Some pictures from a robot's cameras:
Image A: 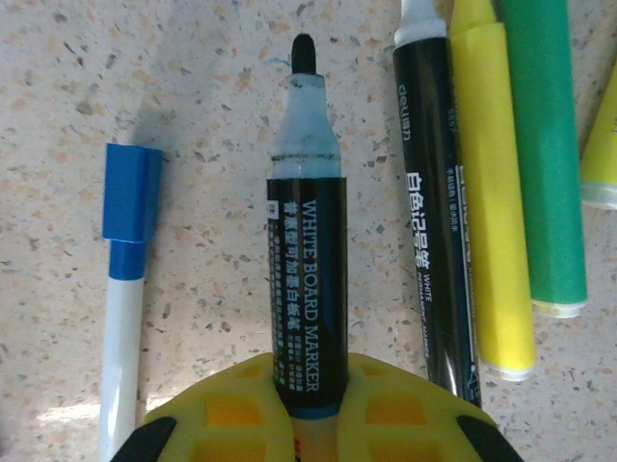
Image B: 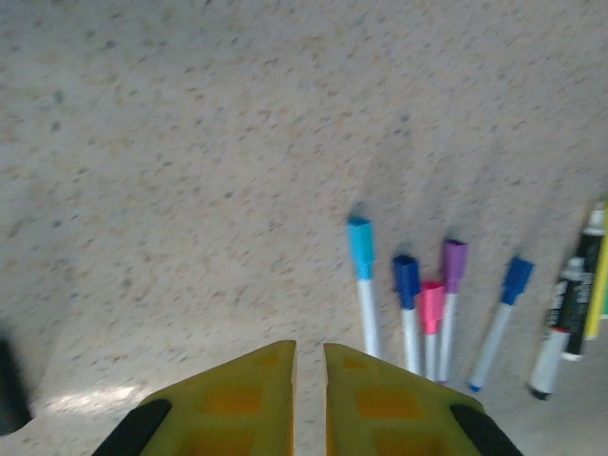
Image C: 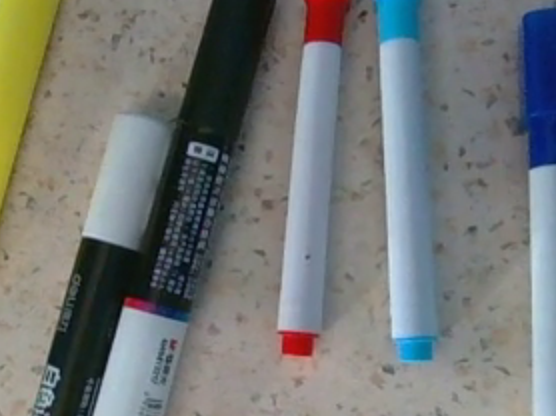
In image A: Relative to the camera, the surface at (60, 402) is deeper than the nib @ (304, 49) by 1.7 inches.
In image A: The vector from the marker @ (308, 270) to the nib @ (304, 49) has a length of 1.6 inches.
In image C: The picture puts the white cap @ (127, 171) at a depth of 7.3 inches.
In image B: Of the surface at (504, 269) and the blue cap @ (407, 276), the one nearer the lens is the blue cap @ (407, 276).
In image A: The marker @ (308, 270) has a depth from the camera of 2.6 inches.
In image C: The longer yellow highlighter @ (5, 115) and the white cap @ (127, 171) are 1.5 inches apart.
